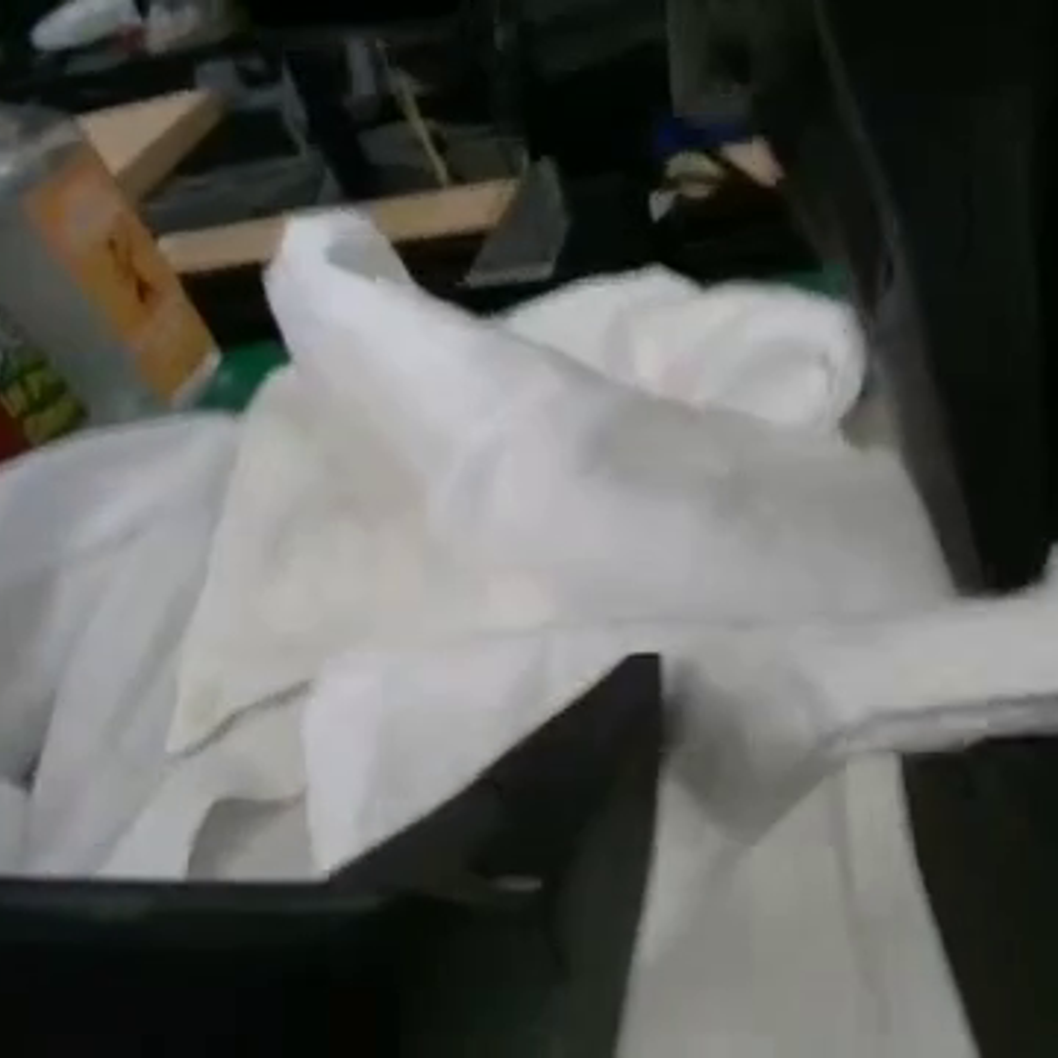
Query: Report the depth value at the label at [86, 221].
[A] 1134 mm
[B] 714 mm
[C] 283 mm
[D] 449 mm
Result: D
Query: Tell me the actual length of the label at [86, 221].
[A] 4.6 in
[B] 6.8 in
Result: A
